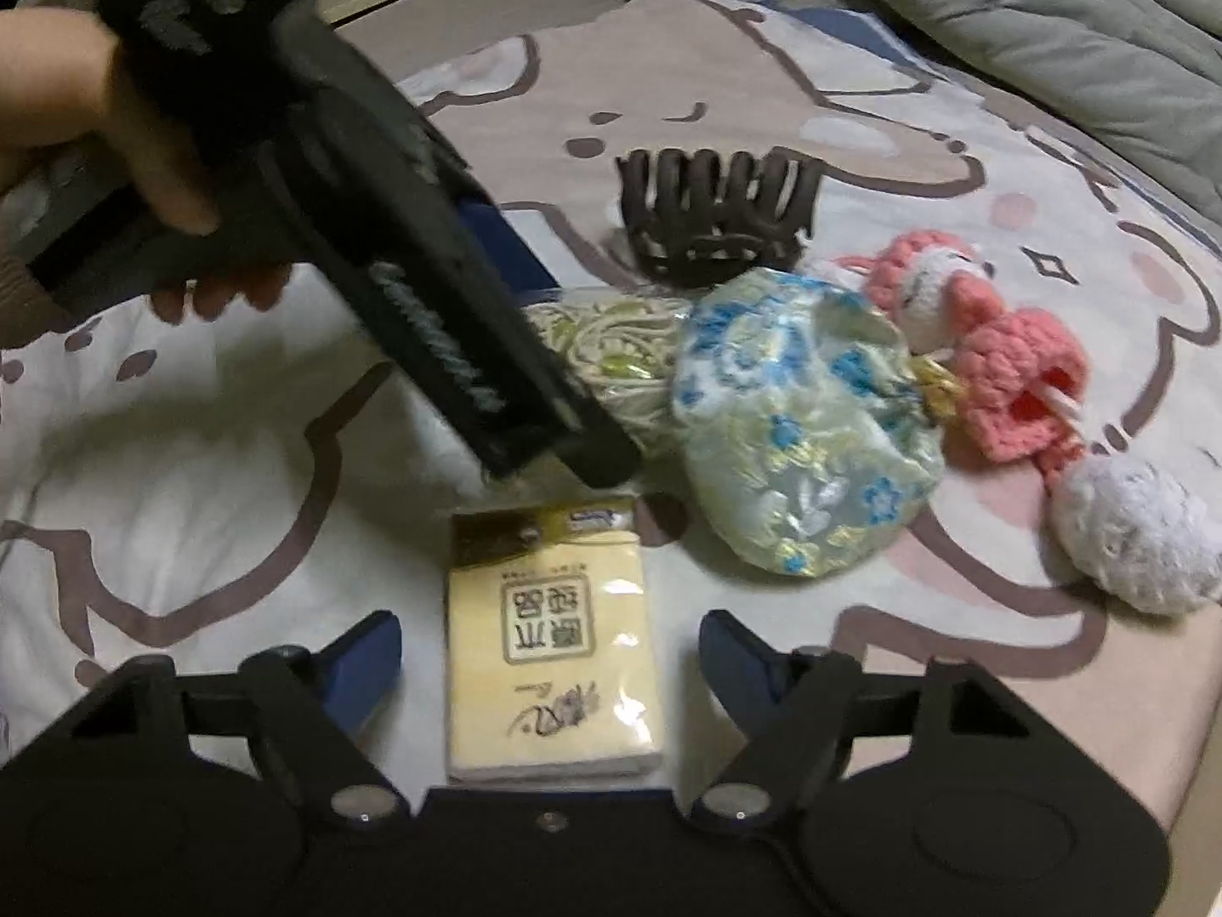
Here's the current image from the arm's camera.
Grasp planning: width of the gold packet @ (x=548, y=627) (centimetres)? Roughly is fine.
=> 5 centimetres
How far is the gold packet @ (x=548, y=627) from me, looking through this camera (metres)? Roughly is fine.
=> 0.14 metres
